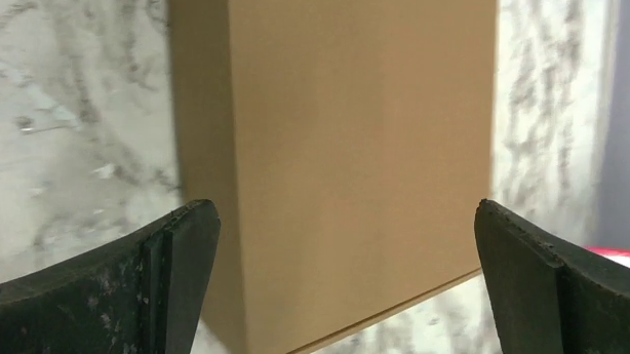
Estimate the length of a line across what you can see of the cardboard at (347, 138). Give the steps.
Physical size: about 19.1 cm
Opposite edges: (178, 138), (489, 138)
Apparent size = 489 - 178 = 311 px
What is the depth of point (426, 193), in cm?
26.4
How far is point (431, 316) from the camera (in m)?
0.382
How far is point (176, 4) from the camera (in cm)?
21.1
